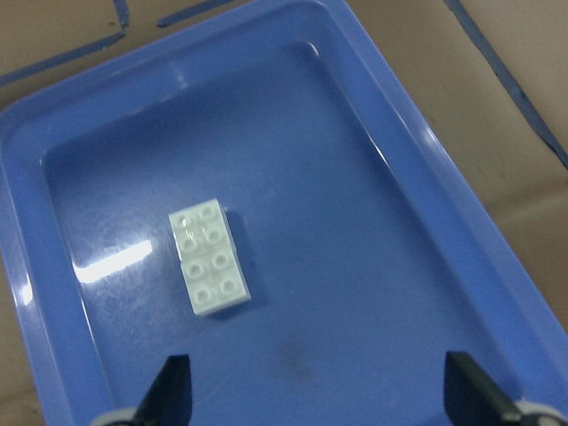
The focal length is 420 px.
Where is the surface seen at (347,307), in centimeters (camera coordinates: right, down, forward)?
(3.9, 5.7, 25.4)

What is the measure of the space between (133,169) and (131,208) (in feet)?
0.094

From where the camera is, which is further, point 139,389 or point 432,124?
point 432,124

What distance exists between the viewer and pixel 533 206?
0.868ft

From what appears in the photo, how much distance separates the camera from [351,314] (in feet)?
0.828

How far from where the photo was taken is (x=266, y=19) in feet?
0.977

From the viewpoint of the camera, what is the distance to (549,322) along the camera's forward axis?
0.209 metres

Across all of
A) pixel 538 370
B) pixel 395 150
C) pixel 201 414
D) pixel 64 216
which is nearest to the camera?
pixel 538 370

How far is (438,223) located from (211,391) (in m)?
0.168

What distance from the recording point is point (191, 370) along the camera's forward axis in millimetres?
250

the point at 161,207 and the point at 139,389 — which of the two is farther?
the point at 161,207

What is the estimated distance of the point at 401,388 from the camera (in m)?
0.239

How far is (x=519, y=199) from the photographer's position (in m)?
0.267

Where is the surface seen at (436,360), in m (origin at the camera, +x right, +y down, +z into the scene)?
(0.088, 0.085, 0.242)

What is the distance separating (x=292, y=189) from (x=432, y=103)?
11.6 cm

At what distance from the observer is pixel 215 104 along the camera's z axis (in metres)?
0.305

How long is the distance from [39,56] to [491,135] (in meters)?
0.346

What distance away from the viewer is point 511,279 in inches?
8.55

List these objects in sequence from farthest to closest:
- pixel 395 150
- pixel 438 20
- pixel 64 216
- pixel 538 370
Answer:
pixel 438 20 → pixel 64 216 → pixel 395 150 → pixel 538 370

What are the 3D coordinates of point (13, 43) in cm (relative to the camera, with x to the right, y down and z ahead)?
(-22.0, -13.8, 33.7)

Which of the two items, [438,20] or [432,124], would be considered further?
[438,20]

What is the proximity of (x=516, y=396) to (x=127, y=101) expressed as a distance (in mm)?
313

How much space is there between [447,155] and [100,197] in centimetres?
22.7
